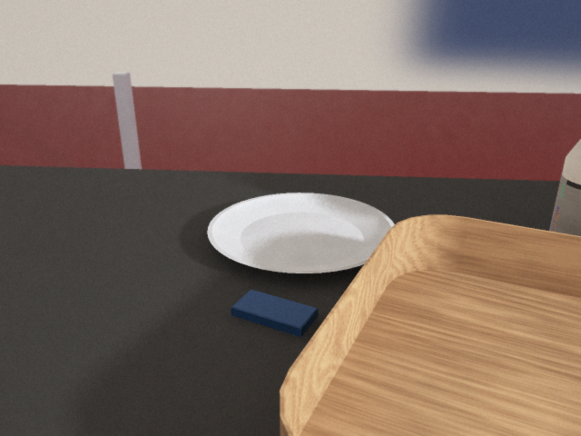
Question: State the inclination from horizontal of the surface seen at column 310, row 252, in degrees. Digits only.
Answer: 0

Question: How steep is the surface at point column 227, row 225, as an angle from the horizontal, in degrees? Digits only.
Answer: 21

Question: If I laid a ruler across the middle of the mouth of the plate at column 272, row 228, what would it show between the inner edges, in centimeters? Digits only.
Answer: 16.2

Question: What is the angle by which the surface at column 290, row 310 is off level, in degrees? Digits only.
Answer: 0

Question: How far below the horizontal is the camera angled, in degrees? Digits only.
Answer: 24

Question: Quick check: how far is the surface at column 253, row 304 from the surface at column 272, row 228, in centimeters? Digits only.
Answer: 13.7

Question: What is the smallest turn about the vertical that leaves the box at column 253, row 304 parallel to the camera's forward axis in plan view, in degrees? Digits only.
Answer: 63

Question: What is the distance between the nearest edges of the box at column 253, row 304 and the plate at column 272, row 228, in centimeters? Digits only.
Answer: 2.2

